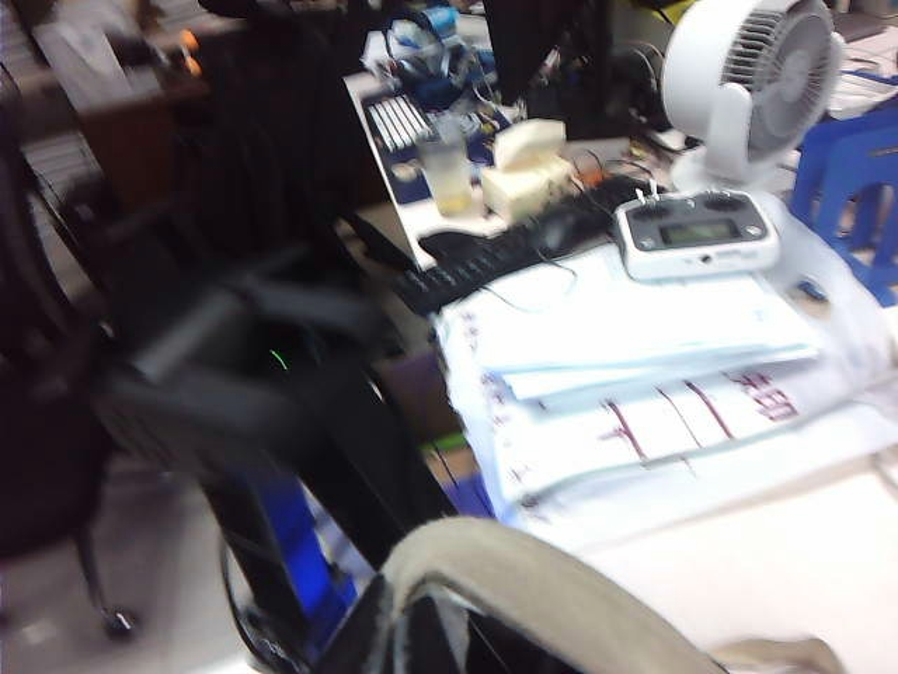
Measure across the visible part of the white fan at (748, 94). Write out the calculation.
True span: about 23.2 cm
Edge pixels: (662, 94), (829, 94)
Apparent span = 829 - 662 = 167 px
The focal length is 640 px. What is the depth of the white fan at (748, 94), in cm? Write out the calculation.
Depth = focal length * true span / apparent span = 640 * 23.2 / 167 = 88.9 cm
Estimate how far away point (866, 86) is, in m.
1.029
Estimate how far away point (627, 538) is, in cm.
61.2
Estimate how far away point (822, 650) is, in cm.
49.2
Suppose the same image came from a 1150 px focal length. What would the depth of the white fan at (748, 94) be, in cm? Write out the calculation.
Depth = focal length * true span / apparent span = 1150 * 23.2 / 167 = 159.8 cm
